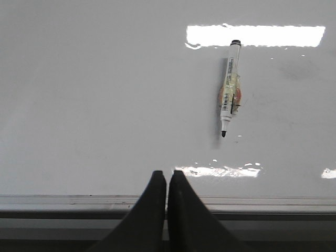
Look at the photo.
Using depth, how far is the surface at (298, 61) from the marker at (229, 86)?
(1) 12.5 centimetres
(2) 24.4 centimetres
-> (1)
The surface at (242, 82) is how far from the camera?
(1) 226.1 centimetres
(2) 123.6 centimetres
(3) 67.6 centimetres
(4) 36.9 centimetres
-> (4)
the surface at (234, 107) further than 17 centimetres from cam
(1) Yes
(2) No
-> (1)
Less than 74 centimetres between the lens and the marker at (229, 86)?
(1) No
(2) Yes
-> (2)
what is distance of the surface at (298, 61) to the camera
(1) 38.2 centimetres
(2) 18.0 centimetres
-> (1)
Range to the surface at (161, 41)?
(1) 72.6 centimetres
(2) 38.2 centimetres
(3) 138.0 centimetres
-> (2)
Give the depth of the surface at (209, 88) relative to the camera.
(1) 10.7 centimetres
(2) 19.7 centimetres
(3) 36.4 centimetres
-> (3)
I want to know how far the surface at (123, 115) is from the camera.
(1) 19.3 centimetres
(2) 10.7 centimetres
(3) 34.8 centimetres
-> (3)
